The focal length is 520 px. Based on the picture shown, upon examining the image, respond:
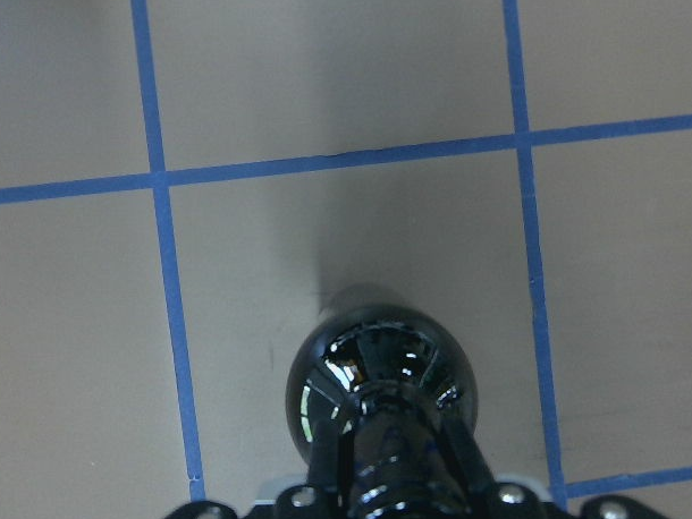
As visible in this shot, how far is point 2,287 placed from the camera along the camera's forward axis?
343mm

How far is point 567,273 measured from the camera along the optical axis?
1.153 ft

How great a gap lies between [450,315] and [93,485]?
263 millimetres

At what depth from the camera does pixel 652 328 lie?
354 millimetres

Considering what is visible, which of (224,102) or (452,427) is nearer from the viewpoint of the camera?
(452,427)

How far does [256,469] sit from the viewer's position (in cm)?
35.1

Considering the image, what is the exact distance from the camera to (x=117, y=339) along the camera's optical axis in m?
0.346

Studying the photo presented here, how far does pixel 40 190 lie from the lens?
341 mm

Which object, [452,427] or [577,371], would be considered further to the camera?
[577,371]

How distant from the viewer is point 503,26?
1.132ft

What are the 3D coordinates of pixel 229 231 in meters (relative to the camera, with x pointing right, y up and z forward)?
(-0.076, 0.018, 0.345)

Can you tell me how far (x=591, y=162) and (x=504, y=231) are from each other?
0.075 meters

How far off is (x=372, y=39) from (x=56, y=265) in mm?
254

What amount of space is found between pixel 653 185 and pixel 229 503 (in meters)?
0.356

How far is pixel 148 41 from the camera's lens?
1.115 ft

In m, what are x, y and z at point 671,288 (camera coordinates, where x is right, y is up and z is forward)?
(0.221, -0.020, 0.354)

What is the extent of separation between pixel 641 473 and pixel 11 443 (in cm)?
42.5

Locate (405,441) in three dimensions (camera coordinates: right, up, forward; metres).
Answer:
(0.015, -0.047, 0.134)

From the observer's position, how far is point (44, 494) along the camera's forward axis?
13.69 inches

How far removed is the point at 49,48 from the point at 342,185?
208mm
